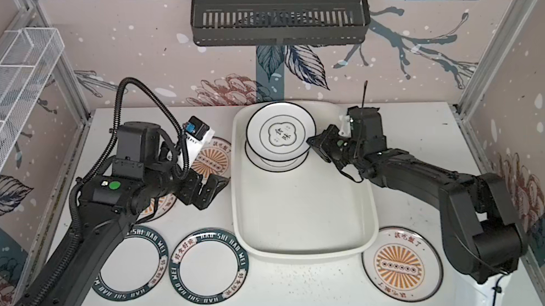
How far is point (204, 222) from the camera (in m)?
0.99
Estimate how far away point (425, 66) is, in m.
1.15
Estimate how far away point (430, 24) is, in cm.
106.0
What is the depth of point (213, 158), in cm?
111.2
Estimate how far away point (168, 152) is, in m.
0.72
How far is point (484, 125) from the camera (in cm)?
118.3
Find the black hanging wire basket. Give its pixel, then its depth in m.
(219, 16), 0.956 m
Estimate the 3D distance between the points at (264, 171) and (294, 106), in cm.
19.0
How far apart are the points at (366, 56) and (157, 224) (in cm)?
73.6
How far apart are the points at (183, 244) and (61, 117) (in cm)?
56.6
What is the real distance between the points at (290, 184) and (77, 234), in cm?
64.0
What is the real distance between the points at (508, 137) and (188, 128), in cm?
91.8
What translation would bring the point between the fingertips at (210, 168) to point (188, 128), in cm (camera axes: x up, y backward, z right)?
7.5, 12.7, -2.4
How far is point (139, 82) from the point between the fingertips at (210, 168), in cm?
23.3
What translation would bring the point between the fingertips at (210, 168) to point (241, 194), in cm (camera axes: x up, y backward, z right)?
-8.1, -22.5, 5.3
